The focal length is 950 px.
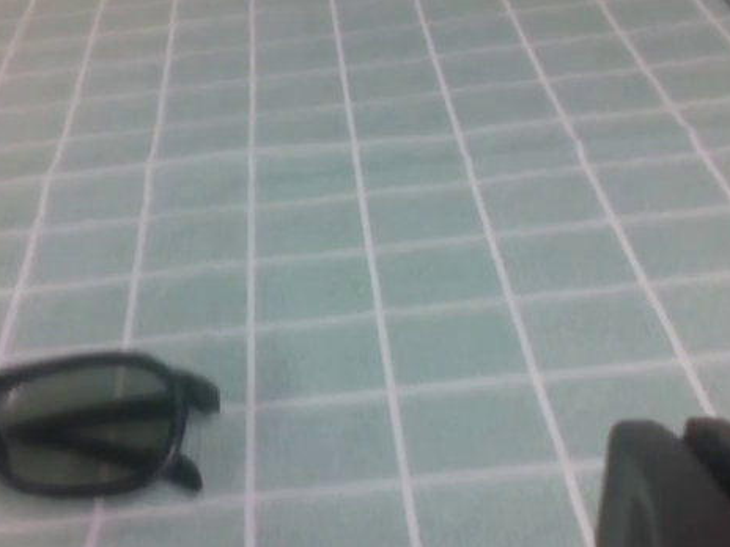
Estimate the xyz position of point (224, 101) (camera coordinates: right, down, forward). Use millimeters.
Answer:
(-74, -91, 507)

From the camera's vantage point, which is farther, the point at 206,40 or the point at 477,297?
the point at 206,40

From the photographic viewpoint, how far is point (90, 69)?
55.4 cm

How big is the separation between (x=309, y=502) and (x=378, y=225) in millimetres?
149

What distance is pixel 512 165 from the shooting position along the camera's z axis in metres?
0.43

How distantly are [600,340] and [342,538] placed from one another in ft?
0.40

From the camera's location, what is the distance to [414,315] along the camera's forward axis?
357 millimetres

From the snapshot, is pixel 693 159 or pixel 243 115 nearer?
pixel 693 159

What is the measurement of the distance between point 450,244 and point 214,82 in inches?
7.99

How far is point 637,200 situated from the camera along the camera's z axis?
0.40m

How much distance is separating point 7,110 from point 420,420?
330 millimetres

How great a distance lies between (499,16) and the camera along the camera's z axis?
55.3 centimetres

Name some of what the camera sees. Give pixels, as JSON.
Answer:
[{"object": "glasses", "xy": [13, 433]}]

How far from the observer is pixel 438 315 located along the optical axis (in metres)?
0.36

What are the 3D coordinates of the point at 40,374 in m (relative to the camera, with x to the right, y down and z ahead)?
(-0.120, 0.037, 0.346)

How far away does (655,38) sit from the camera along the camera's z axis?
512mm

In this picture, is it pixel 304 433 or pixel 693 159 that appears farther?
pixel 693 159

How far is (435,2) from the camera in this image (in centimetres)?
57.8
